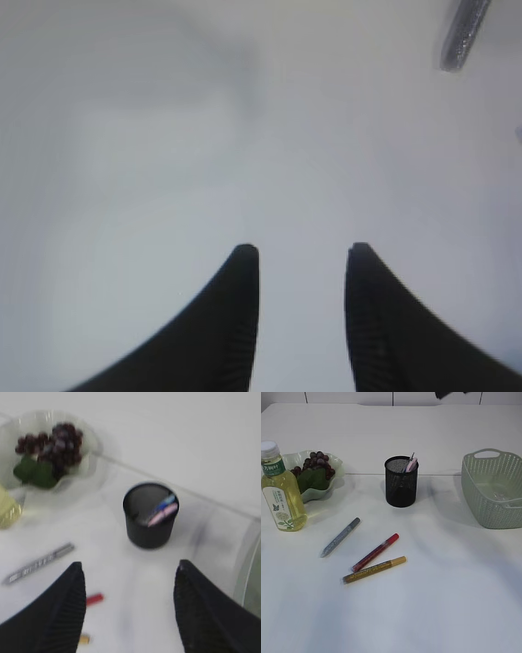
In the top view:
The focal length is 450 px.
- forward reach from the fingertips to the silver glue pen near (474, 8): 0.242 metres
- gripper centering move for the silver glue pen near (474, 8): right 0.124 metres and up 0.057 metres
